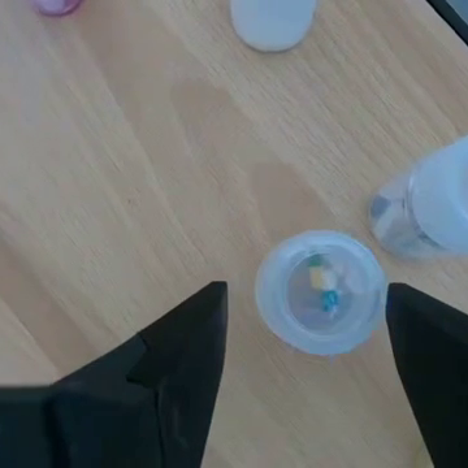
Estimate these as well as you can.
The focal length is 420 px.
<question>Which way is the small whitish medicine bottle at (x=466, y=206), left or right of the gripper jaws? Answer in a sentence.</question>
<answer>With respect to the fingers, the small whitish medicine bottle at (x=466, y=206) is located on the right.</answer>
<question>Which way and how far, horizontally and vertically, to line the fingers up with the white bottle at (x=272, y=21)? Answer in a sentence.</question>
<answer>The lateral and vertical move bringing the gripper in line with the white bottle at (x=272, y=21) is 1 cm to the left and 7 cm up.</answer>
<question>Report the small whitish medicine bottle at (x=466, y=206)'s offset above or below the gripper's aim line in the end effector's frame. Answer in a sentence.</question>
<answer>The end-effector-frame vertical offset from the gripper line to the small whitish medicine bottle at (x=466, y=206) comes out to 2 cm up.</answer>
